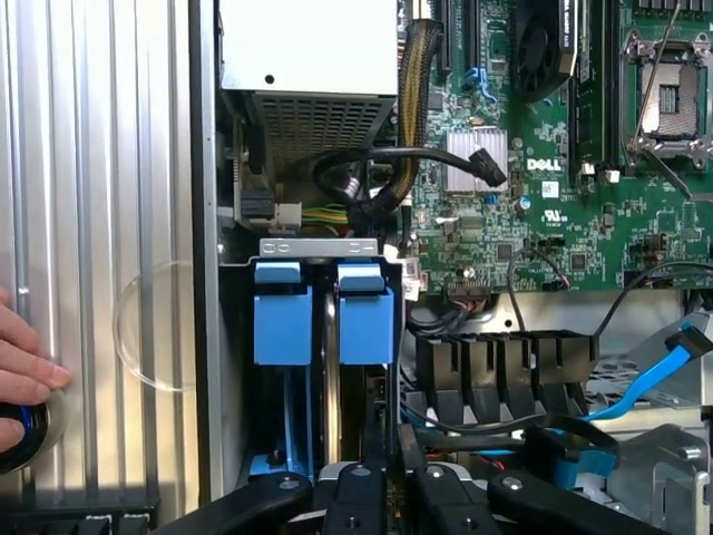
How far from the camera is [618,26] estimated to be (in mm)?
320

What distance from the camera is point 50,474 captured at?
0.30 meters

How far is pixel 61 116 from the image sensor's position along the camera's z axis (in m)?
0.30

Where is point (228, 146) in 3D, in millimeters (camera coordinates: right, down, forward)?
(-48, -48, 166)

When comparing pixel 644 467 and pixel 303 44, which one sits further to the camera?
pixel 644 467

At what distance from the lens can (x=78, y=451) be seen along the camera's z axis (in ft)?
1.00

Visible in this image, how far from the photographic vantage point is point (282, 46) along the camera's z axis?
0.15 m

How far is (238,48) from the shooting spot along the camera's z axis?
15.0 cm

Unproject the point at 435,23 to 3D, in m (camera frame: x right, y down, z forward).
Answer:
(0.041, -0.130, 0.227)

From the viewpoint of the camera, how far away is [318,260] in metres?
0.17

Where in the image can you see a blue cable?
(656,373)

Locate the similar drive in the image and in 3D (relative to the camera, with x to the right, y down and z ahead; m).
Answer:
(282, 318), at (-0.027, 0.017, 0.162)

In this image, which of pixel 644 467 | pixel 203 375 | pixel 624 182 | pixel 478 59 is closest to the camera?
pixel 203 375

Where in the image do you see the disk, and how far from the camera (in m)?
(365,318), 0.160 m

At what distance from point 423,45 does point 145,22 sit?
21.0cm

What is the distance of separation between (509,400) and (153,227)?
0.849 feet

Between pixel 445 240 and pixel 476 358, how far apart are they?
10.1 centimetres

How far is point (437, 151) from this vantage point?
0.22 m

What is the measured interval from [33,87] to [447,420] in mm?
344

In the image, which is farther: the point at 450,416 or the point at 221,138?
the point at 450,416
